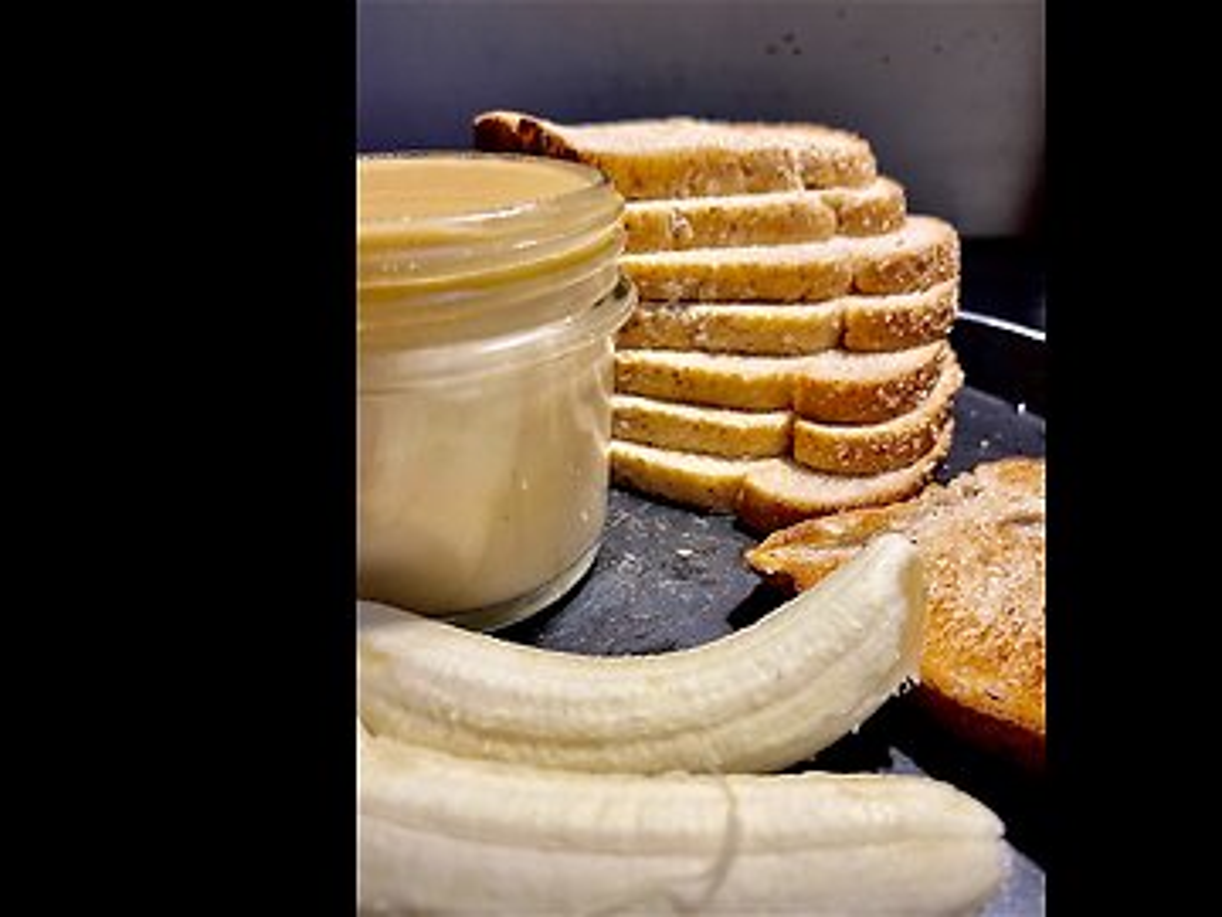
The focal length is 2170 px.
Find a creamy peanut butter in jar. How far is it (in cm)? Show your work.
Position in the image: (483, 378)
Edges: (473, 626), (493, 157)
Span in the image = √((493 − 473)² + (626 − 157)²) = 469 px
True span ≈ 9.2 cm
Distance = focal length × true span / span in the image = 2170 × 9.2 / 469 = 42.6 cm
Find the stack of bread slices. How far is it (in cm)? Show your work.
Position in the image: (768, 314)
Edges: (639, 123), (894, 500)
Span in the image = √((894 − 639)² + (500 − 123)²) = 455 px
True span ≈ 11.0 cm
Distance = focal length × true span / span in the image = 2170 × 11.0 / 455 = 52.5 cm
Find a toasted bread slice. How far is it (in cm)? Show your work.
Position in the image: (690, 154)
Edges: (473, 137), (874, 164)
Span in the image = √((874 − 473)² + (164 − 137)²) = 402 px
True span ≈ 10.0 cm
Distance = focal length × true span / span in the image = 2170 × 10.0 / 402 = 54.0 cm
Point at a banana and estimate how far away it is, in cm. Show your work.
Position in the image: (656, 694)
Edges: (364, 714), (914, 653)
Span in the image = √((914 − 364)² + (714 − 653)²) = 553 px
True span ≈ 9.6 cm
Distance = focal length × true span / span in the image = 2170 × 9.6 / 553 = 37.7 cm
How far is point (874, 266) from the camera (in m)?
0.532
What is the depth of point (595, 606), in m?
0.454
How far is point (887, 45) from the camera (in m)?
0.697
